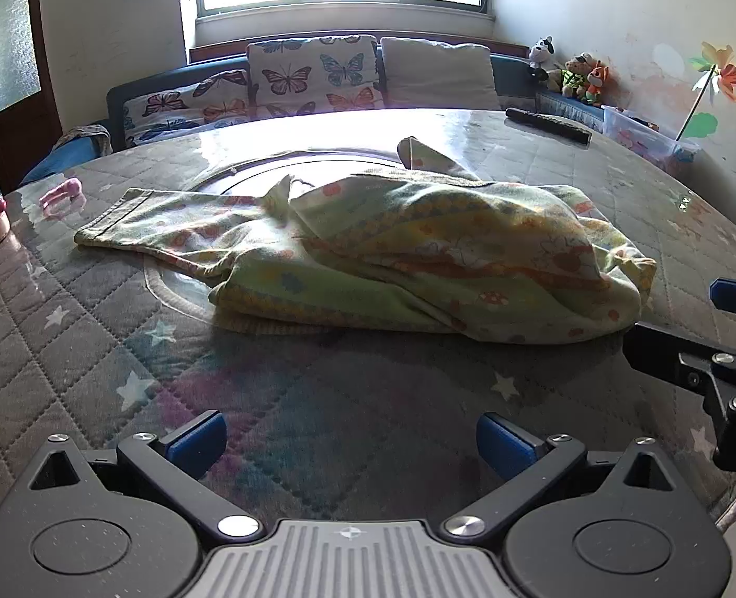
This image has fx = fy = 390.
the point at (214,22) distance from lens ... 1.88 m.
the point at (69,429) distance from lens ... 0.15 m.
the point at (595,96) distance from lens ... 1.60 m.
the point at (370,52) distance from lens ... 1.59 m.
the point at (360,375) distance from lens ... 0.19 m.
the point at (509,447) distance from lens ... 0.11 m.
